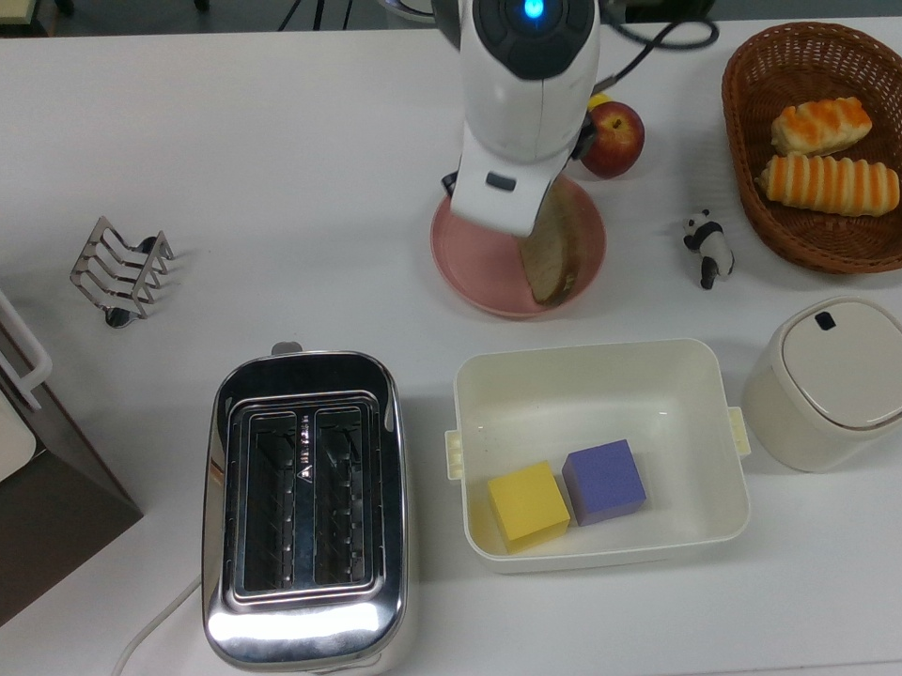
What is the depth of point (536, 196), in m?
0.606
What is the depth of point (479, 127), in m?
0.579
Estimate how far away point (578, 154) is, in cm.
75.7
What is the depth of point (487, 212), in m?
0.610
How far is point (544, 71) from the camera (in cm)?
47.4
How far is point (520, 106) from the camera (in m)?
0.499
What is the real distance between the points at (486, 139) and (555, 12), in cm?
13.1
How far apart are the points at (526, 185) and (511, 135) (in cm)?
6.3
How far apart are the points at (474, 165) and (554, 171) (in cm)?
5.9
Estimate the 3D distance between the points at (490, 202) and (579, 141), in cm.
16.2
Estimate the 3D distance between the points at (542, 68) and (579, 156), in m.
0.300
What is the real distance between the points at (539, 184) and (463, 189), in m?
0.055
